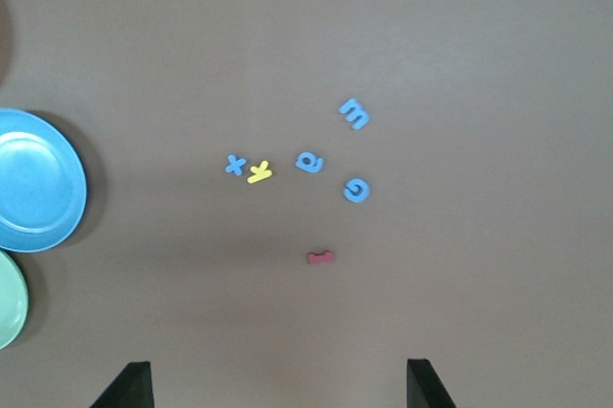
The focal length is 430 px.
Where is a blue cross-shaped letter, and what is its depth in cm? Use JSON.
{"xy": [236, 163], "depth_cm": 58.8}
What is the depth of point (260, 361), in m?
0.658
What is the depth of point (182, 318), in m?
0.647
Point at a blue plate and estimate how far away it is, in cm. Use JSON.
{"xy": [16, 172], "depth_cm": 60.2}
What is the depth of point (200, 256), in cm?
62.3
